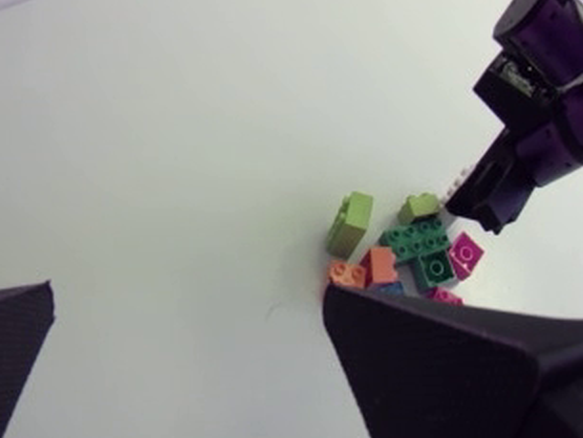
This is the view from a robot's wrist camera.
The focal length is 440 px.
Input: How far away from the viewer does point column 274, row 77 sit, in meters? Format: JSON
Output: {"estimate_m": 0.486}
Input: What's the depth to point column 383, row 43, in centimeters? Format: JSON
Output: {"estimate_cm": 54.0}
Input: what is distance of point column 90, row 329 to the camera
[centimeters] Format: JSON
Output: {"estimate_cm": 33.3}
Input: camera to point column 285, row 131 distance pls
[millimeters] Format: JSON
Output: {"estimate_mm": 452}
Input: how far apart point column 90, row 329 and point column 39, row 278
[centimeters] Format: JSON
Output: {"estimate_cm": 7.2}
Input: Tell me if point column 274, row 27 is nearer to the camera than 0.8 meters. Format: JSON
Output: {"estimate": true}
